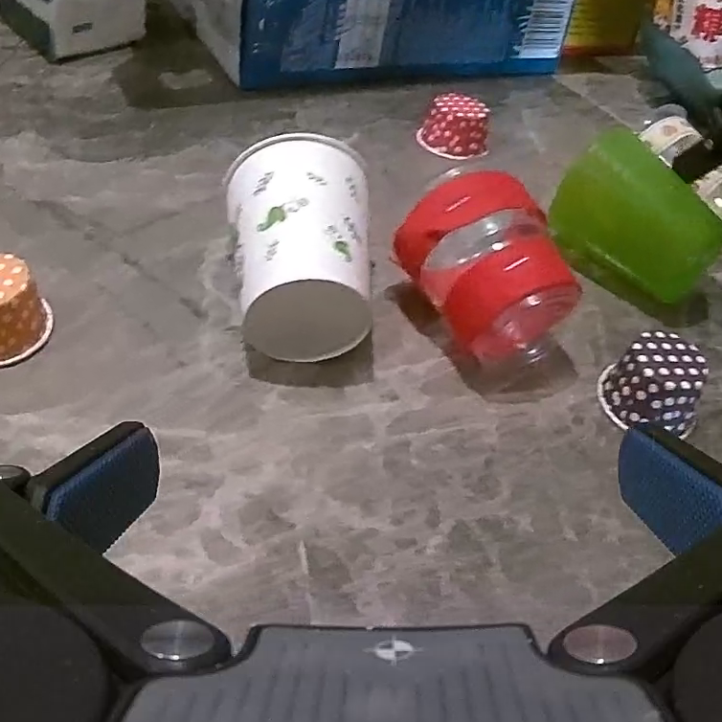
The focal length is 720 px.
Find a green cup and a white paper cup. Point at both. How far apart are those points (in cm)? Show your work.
Green cup: pixel (623, 214), depth ~ 36.4 cm
White paper cup: pixel (299, 211), depth ~ 29.0 cm
Gap in the image plane ~ 16.1 cm
Depth gap = 36.4 - 29.0 = 7.4 cm
Total distance = sqrt(gap in the image plane**2 + depth gap**2) = sqrt(16.1**2 + 7.4**2) = 17.7 cm
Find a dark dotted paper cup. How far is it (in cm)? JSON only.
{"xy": [655, 383], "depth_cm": 28.8}
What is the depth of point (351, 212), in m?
0.301
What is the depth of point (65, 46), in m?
0.505
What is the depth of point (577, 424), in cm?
29.9
